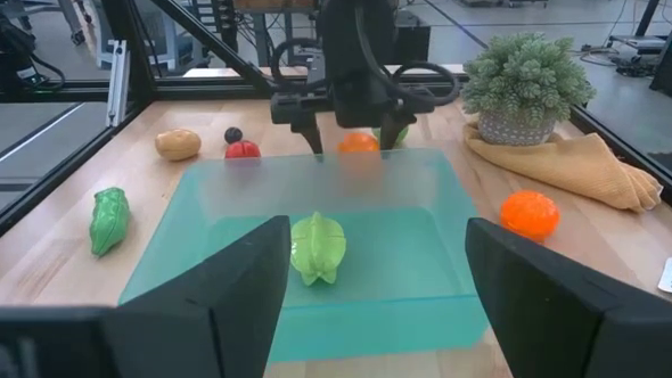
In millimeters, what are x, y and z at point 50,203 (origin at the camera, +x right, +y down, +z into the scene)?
(-329, 16, 430)

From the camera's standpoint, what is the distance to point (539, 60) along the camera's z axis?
402mm

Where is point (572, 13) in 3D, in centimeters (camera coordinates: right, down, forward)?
(272.1, -202.4, 412.4)

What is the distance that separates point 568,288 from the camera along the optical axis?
6.5 centimetres

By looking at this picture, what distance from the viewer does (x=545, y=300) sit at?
71 mm

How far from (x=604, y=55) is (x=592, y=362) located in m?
4.258

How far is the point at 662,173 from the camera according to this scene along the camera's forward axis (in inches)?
16.17

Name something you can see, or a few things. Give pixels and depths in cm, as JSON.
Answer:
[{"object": "container", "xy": [373, 246], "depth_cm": 36.1}]

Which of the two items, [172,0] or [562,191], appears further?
[172,0]

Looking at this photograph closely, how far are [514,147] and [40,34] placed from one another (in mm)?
4758

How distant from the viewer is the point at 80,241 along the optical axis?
1.234 feet

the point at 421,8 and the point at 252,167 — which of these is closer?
the point at 252,167

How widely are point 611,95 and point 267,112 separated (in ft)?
9.997

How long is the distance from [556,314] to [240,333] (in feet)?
0.195

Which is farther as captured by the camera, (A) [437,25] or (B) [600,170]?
(A) [437,25]

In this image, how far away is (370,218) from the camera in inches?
15.48

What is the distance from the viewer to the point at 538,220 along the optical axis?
1.127 feet

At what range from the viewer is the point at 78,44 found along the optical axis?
3482 mm
